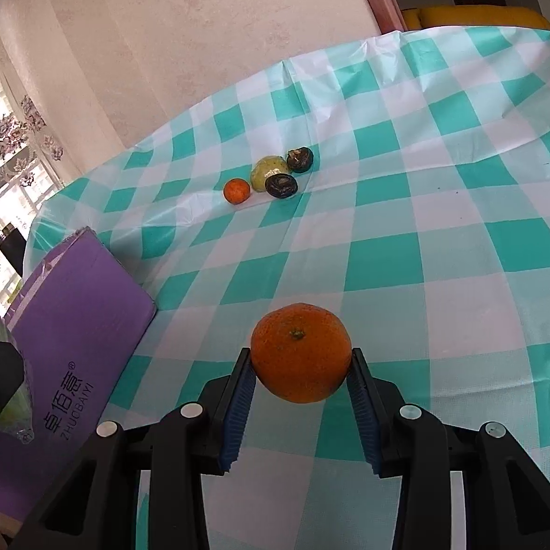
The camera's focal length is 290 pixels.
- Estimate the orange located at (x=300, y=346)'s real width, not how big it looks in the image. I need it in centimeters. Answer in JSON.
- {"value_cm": 3.9}
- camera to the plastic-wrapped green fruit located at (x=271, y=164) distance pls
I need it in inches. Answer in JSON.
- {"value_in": 15.1}
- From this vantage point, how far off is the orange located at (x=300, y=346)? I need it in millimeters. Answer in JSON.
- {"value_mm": 104}
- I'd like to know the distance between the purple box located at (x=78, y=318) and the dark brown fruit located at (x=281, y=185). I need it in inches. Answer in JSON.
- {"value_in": 10.7}
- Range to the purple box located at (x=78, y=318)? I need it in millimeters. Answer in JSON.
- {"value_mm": 198}
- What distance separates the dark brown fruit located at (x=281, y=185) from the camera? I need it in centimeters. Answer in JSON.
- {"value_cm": 34.4}
